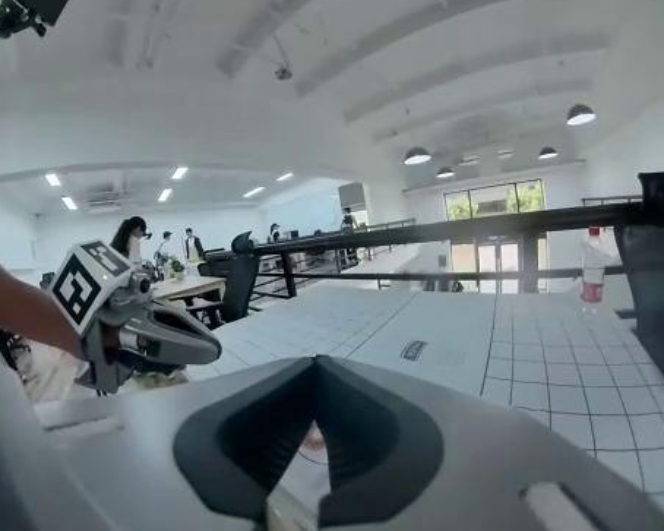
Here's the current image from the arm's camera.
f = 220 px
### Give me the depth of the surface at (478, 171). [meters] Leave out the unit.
4.923

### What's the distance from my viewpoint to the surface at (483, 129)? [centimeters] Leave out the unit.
422.2

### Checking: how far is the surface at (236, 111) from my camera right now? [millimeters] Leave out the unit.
2561

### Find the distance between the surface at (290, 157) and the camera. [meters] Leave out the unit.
3.279

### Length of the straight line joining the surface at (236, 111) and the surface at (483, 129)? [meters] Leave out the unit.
5.411

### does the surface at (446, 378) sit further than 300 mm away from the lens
Yep

